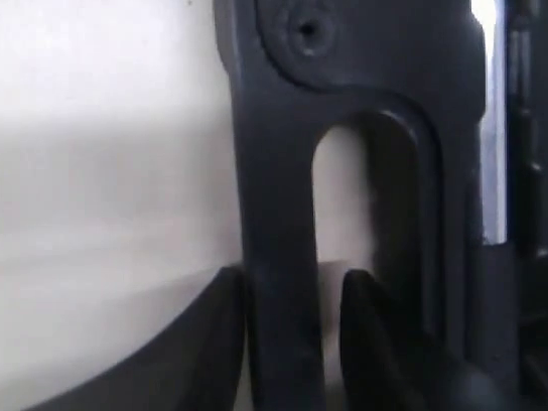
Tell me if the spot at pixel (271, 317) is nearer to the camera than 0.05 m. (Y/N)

N

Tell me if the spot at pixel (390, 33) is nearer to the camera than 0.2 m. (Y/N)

Y

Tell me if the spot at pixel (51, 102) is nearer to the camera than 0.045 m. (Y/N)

N

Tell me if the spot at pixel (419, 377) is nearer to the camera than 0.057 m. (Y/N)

N

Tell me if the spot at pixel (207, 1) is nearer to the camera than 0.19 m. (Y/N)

Y

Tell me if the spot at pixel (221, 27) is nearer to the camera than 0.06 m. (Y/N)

N

